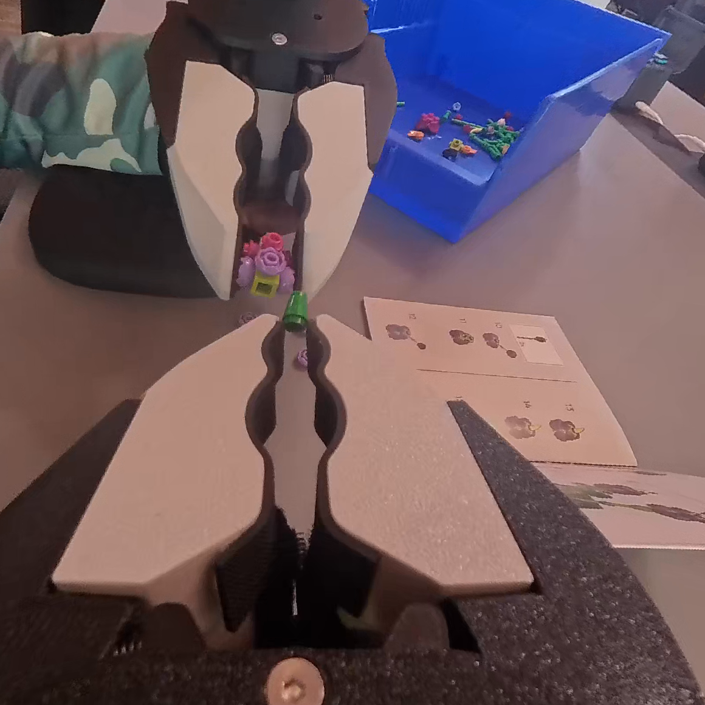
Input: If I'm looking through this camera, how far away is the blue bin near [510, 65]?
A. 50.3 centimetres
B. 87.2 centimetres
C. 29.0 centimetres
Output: A
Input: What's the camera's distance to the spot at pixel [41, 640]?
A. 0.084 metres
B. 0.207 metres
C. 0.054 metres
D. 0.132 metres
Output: C
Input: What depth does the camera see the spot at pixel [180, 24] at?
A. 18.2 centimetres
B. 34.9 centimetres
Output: A
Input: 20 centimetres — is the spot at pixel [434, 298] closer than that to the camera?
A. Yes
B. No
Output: B
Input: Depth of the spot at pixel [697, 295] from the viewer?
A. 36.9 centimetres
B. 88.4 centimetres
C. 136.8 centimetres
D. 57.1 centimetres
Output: A
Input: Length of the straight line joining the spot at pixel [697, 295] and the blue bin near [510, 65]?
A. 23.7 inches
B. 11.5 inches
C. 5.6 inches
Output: B
